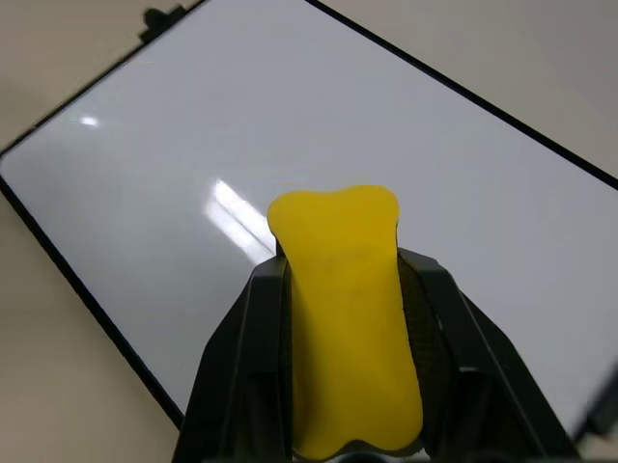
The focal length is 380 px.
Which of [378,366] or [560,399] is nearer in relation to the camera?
[378,366]

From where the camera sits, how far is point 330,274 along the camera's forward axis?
0.09 metres

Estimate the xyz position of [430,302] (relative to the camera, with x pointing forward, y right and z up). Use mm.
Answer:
(72, 24, -13)

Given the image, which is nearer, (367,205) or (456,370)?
(456,370)

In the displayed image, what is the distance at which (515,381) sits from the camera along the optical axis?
0.198 ft

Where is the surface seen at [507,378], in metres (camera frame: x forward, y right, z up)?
(0.061, 0.033, -0.024)

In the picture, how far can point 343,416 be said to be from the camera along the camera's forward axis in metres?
0.08

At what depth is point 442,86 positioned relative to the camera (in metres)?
0.19

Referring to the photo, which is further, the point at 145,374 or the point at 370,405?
the point at 145,374

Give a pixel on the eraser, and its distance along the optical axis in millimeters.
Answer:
[346, 308], 85 millimeters

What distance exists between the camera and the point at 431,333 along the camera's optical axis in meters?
0.07

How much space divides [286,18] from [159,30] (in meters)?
0.08

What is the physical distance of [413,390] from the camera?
7.6 cm

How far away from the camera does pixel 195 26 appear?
226 mm

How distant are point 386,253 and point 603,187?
0.442ft

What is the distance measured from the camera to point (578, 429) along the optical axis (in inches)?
5.27

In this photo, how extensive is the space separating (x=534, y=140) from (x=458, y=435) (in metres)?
0.16

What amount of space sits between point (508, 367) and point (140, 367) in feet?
0.46
